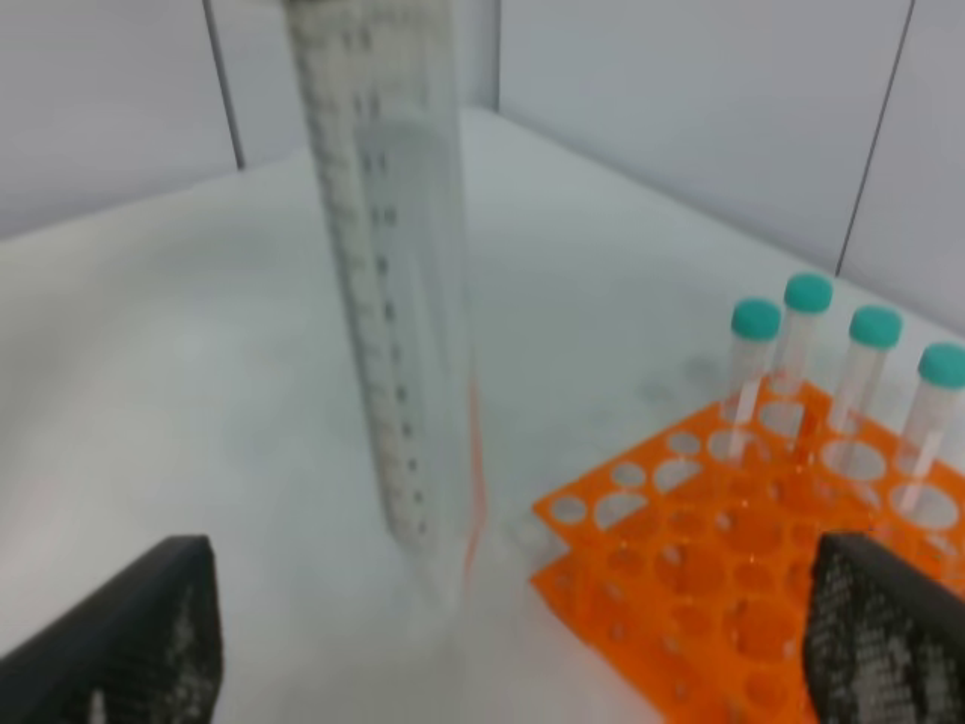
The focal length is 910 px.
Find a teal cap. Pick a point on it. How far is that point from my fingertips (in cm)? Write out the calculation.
Where the fingertips would meet: at (515, 600), depth ~ 12.0 cm
Teal cap: at (756, 320), depth ~ 41.2 cm
Ahead = object depth - fingertip depth = 41.2 - 12.0 = 29.2 cm
Right of the fingertips ~ 12.0 cm
Down from the fingertips ~ -5.2 cm
Straight-line distance = sqrt(ahead**2 + right**2 + down**2) = sqrt(29.2**2 + 12.0**2 + (-5.2)**2) = 32.0 cm
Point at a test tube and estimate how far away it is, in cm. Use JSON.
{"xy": [876, 325], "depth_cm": 40.5}
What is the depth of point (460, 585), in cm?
43.7
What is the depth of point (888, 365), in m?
0.58
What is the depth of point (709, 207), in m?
0.73
